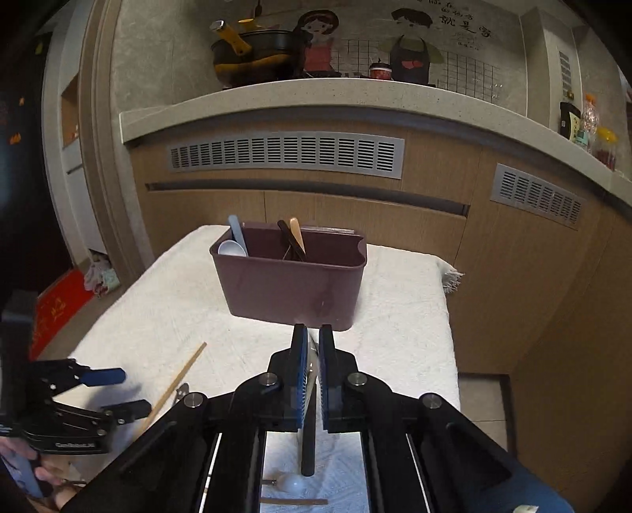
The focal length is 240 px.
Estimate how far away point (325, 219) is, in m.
0.52
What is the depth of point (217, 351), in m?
0.28
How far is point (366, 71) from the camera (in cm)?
71.9
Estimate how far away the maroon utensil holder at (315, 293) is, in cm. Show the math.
Real span ≈ 17.7 cm
Edge pixels: (214, 264), (360, 282)
Apparent span = √((360 − 214)² + (282 − 264)²) = 147 px
Depth = focal length × real span ÷ apparent span = 240 × 17.7 ÷ 147 = 28.9 cm
